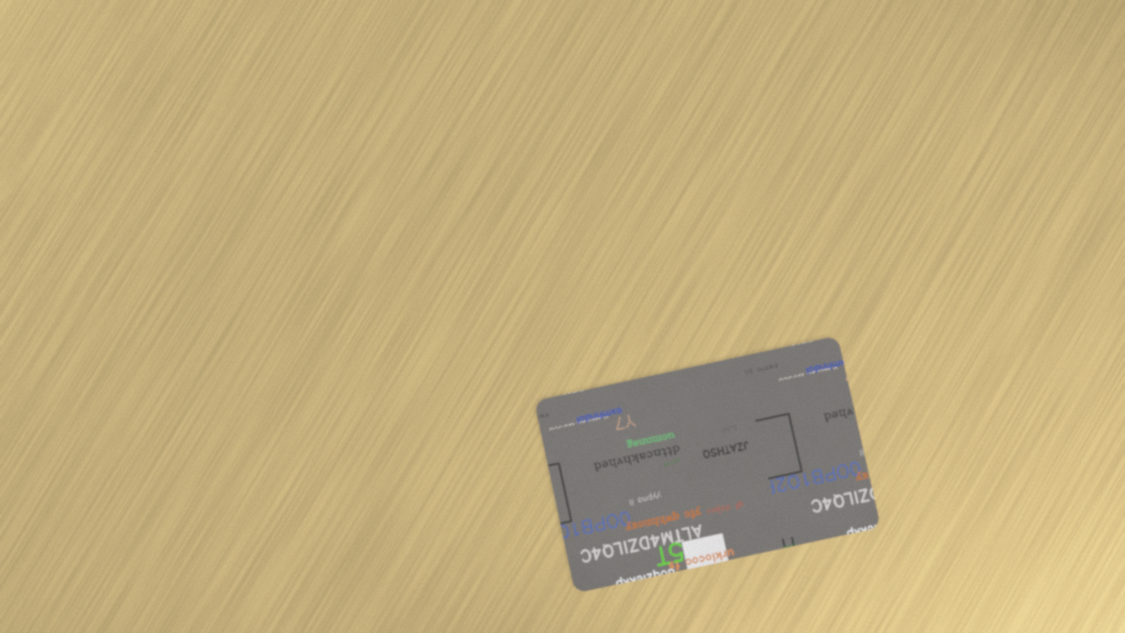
Question: Roughly how far is the spot at <394, 471> from the card at <706, 464> in the actual scene, in metres?
Answer: Approximately 0.086 m.

Question: Please report the distance between the lens and the spot at <59, 518>. (in metres)
Answer: Approximately 0.500 m.

Question: Tell me the distance from the camera to the card at <706, 464>. (in metres)
Answer: Approximately 0.500 m.

